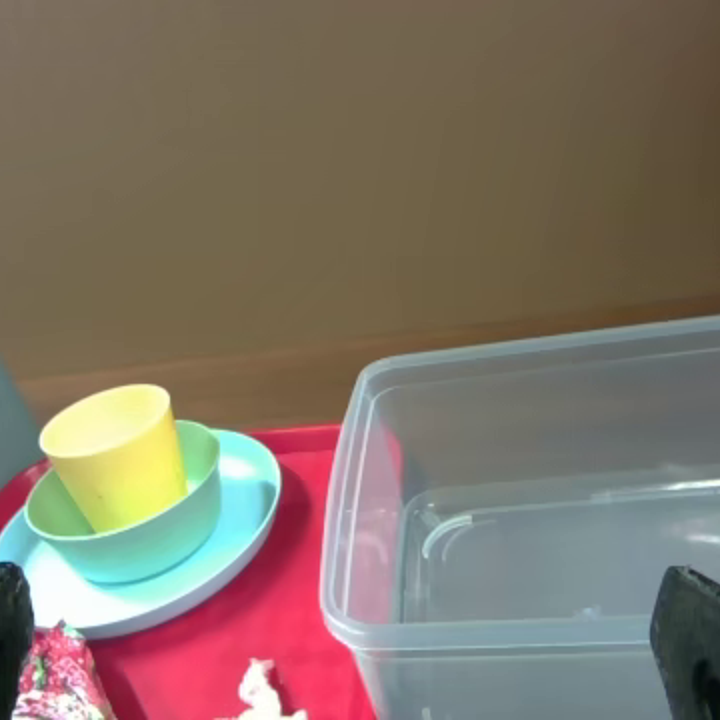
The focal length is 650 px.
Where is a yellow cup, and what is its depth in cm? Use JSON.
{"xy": [111, 441], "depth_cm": 35.4}
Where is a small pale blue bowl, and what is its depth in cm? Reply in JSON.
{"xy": [119, 557], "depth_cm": 35.2}
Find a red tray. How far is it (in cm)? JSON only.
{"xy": [173, 669], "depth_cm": 31.6}
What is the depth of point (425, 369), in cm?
33.9
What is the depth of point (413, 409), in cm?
35.2
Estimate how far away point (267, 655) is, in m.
0.31
